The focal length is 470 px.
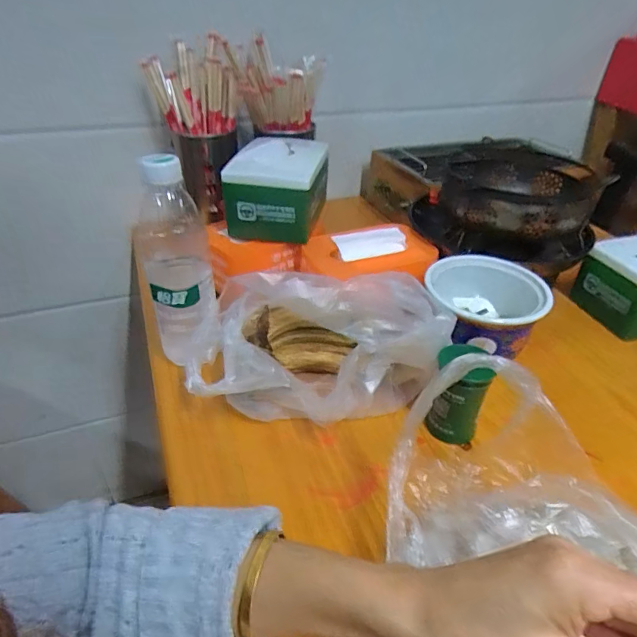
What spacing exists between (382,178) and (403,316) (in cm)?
41.2

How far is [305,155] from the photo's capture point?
1.921ft

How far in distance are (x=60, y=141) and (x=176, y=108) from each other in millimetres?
195

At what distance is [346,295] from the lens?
18.25 inches

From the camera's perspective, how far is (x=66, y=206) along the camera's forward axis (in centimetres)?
76.9

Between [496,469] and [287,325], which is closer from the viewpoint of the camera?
[496,469]

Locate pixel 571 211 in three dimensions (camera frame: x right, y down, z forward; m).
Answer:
(0.287, -0.121, 0.529)

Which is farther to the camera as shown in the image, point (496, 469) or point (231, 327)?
point (231, 327)

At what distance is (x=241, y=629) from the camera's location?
0.868 feet

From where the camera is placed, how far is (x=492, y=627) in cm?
20.9

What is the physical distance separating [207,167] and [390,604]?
0.612 metres

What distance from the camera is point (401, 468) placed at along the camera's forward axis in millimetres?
333

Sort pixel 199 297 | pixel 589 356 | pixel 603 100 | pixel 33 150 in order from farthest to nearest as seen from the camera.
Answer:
pixel 603 100, pixel 33 150, pixel 589 356, pixel 199 297

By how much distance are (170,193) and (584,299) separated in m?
0.518

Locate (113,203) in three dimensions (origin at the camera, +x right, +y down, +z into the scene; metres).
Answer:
(-0.344, -0.193, 0.784)

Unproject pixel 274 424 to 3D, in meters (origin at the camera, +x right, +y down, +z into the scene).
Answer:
(-0.042, 0.101, 0.445)

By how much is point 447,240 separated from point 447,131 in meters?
0.510

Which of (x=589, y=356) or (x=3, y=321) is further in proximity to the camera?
(x=3, y=321)

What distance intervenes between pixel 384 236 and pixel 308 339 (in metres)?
0.182

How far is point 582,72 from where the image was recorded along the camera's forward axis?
4.023ft

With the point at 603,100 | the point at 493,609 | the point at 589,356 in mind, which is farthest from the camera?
the point at 603,100

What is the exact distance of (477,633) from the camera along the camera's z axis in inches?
8.29

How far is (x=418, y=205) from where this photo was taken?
2.142ft
